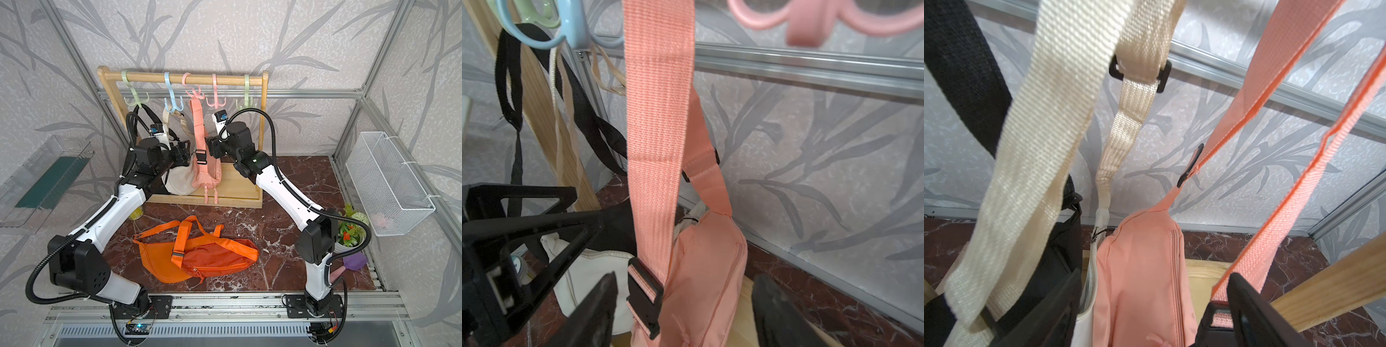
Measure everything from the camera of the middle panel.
Prompt: I'd like the distance from the camera to the black strap at 506,75. (in millimetres) Just the number.
Response: 255

Prompt: Find how much the black strap at 506,75 is above or below the end effector axis, per the wrist camera. (in millimetres)
Response: up by 56

Prompt: is the black strap at 506,75 left of the jaws
Response: yes

